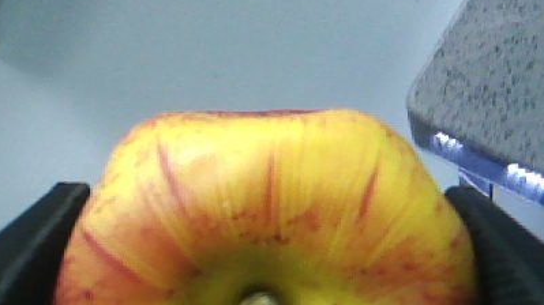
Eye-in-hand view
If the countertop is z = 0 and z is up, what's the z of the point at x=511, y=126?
around 0.0cm
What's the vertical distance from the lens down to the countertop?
around 28.7cm
